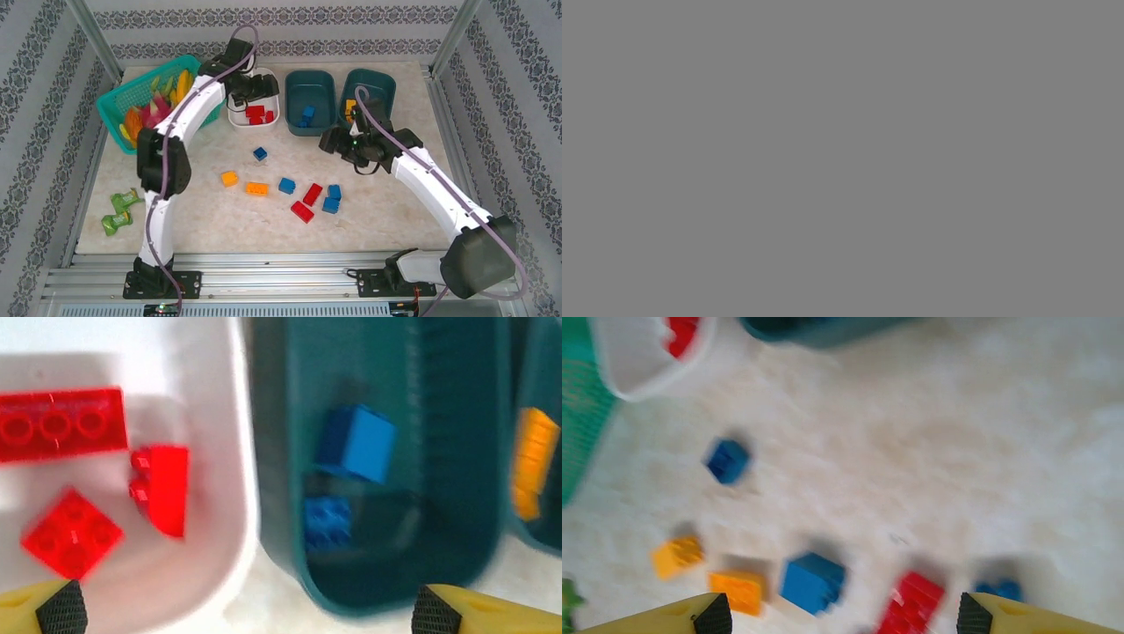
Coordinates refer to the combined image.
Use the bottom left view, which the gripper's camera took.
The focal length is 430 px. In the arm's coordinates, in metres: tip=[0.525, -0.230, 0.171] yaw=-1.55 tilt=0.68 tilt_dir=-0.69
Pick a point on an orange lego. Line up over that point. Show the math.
Orange lego: at (533, 456)
Spot straight below the gripper: (116, 522)
Error right in the image ≈ 0.334 m
Error up in the image ≈ 0.041 m
Image right, in the arm's axes = (cos(yaw), sin(yaw)) = (cos(-1.55), sin(-1.55)) = (0.021, -1.000)
Image up, in the arm's axes = (-sin(yaw), cos(yaw)) = (1.000, 0.021)
Move = error right · image right + error up · image up = 0.334 · (0.021, -1.000) + 0.041 · (1.000, 0.021) = (0.048, -0.333) m
New position = tip + move = (0.525, -0.230) + (0.048, -0.333) = (0.573, -0.563) m
Length of the move = √(0.048² + (-0.333)²) = 0.336 m
Lined up before moving (within 0.02 m)? 0.336 ≥ 0.02, so no
